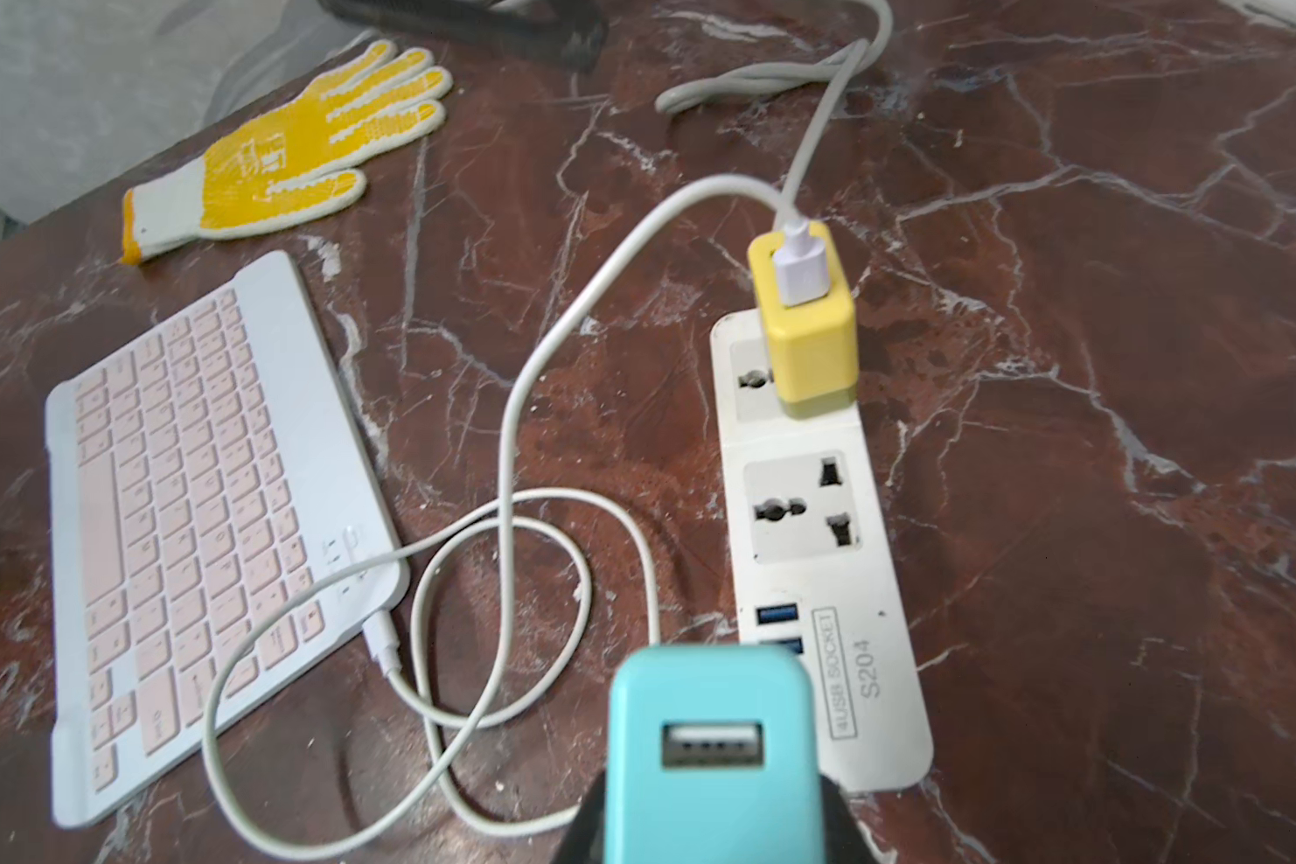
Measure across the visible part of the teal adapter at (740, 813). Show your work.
Actual size ~ 2.5 cm
Edge pixels: (605, 813), (821, 813)
Size in pixels = 821 - 605 = 216 px
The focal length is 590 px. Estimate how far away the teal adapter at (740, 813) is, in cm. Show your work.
Distance = focal length * actual size / size in pixels = 590 * 2.5 / 216 = 6.8 cm
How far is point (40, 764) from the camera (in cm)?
23.9
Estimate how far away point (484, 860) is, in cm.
19.2
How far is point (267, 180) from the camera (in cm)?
38.5
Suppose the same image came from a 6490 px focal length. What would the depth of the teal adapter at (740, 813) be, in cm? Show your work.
Distance = focal length * actual size / size in pixels = 6490 * 2.5 / 216 = 75.1 cm
